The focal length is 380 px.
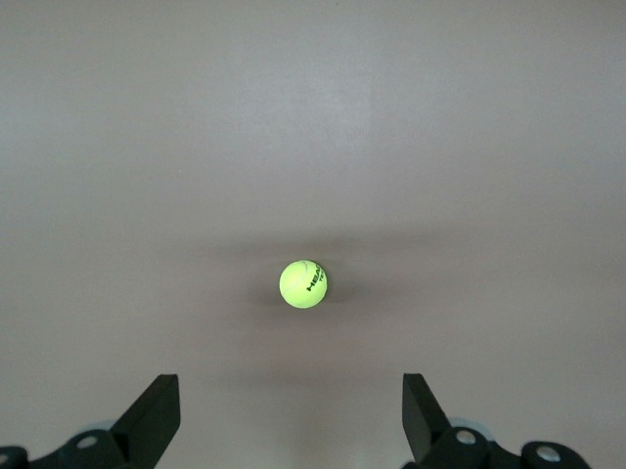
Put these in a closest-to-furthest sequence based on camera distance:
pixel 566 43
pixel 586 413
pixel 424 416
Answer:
pixel 424 416 < pixel 566 43 < pixel 586 413

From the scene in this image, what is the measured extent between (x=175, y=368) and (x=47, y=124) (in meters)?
0.406

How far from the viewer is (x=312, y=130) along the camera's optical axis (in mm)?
520

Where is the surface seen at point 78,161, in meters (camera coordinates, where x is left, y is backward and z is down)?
(0.340, -0.539, -0.111)

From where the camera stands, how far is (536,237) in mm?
540

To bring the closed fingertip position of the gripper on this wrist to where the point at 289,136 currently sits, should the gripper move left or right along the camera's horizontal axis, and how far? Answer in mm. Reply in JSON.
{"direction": "left", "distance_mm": 27}

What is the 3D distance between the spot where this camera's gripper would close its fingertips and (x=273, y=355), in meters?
0.445

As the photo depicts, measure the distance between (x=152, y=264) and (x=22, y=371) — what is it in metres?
0.294

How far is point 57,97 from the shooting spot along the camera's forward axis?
1.712ft

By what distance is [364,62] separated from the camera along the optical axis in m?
0.500

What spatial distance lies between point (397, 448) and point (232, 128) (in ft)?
1.847

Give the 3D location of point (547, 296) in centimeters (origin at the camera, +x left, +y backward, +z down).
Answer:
(-34.2, -55.6, 8.5)

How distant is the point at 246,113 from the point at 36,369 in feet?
1.746

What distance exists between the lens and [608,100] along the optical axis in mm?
500

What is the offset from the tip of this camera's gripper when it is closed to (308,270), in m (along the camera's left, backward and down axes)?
(-0.001, -0.319, -0.022)

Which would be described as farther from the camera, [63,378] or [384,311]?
[63,378]

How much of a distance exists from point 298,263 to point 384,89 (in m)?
0.259

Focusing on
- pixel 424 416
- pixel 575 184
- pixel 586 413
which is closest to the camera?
pixel 424 416

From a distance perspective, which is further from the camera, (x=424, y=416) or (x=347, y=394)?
(x=347, y=394)

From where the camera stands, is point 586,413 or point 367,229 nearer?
point 367,229

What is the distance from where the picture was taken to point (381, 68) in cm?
50.1

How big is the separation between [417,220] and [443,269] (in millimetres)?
83

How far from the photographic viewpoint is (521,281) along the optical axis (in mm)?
553

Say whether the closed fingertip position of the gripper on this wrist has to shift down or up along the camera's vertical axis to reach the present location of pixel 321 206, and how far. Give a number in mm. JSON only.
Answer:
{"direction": "up", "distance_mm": 108}

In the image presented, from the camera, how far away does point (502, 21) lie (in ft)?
1.590

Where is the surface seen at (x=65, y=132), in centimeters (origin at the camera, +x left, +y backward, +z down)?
(35.5, -53.1, -15.1)

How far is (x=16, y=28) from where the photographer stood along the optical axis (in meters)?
0.506
